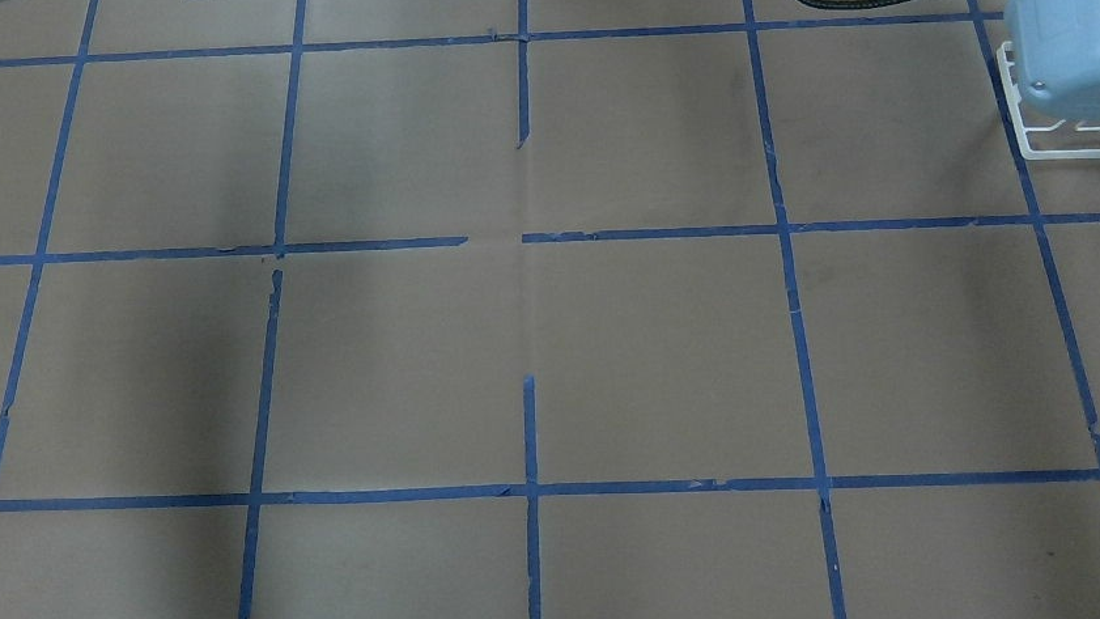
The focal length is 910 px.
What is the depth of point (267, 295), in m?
0.874
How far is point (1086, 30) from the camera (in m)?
0.366
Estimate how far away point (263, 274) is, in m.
0.887
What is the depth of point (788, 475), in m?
0.779
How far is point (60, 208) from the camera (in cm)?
92.9
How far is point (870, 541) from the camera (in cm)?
75.3
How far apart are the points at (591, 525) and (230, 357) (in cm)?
36.5
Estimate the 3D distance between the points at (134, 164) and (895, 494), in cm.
79.1
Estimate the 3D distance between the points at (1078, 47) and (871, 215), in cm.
51.9
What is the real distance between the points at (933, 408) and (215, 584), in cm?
63.4
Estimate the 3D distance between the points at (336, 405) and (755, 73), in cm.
53.7
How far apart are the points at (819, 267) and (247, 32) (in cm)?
64.7
